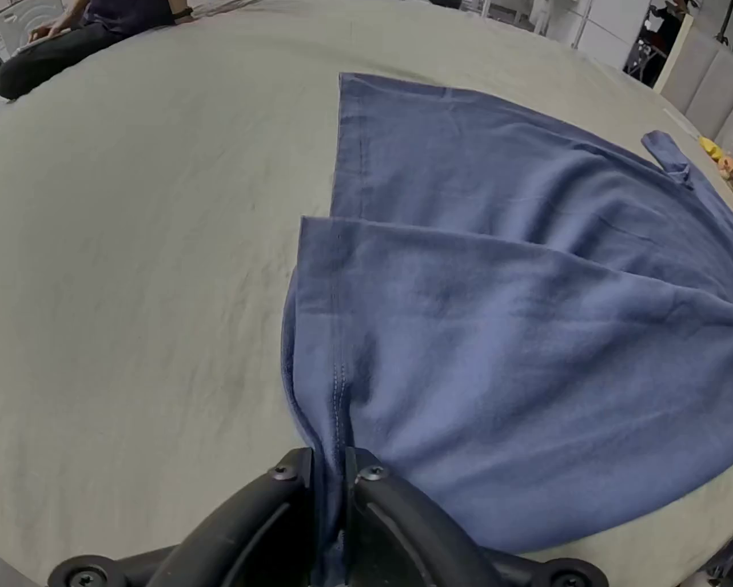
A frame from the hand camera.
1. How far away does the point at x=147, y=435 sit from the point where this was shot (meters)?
Approx. 0.107 m.
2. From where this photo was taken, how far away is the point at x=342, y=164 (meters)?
Approx. 0.200 m.
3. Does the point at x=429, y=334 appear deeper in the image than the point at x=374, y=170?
No.
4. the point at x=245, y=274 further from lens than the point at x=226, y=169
No.
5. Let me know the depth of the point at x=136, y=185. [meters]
Approx. 0.177 m.
